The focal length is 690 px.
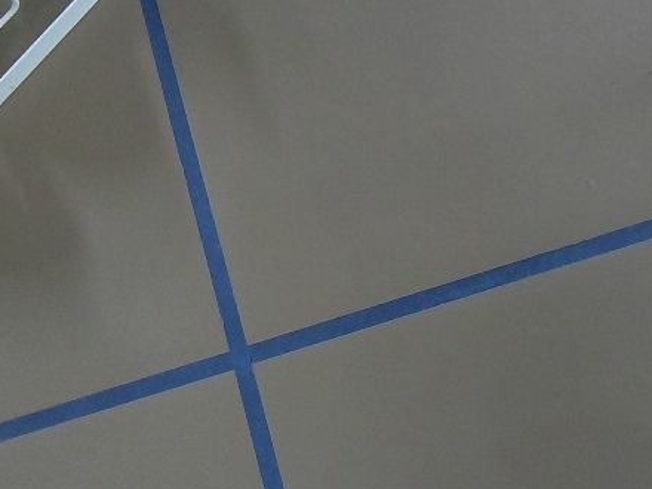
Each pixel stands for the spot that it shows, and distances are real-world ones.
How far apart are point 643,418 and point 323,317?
0.171 meters

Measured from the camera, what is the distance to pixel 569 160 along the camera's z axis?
0.363 metres

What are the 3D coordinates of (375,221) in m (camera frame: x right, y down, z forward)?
(0.027, -0.013, 0.375)

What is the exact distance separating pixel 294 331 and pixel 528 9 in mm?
222

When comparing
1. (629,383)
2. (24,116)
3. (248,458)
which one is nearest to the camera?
(629,383)

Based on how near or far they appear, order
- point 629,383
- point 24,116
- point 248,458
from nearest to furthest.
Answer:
point 629,383 → point 248,458 → point 24,116

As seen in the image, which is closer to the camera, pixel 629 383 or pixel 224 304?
pixel 629 383

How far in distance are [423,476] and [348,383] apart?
0.060 meters

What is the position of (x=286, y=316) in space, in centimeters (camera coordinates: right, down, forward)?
(-2.1, 3.9, 37.5)

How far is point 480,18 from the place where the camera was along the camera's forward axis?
15.00 inches

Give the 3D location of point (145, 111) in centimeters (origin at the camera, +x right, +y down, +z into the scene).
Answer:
(-10.4, -7.7, 40.4)

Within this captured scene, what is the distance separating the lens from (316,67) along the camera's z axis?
0.392 meters

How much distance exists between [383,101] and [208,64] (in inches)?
4.12

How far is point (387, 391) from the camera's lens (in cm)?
36.2

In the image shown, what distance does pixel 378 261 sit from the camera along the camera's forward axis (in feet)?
1.219

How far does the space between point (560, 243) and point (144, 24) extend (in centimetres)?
27.1

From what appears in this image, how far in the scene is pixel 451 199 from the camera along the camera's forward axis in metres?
0.370

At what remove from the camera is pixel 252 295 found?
1.245 ft

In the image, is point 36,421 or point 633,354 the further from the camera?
point 36,421

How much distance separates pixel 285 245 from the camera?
1.248 ft

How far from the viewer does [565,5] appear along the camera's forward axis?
0.374 m

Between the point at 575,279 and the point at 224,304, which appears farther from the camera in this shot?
the point at 224,304

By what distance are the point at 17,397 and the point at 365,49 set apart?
0.893ft
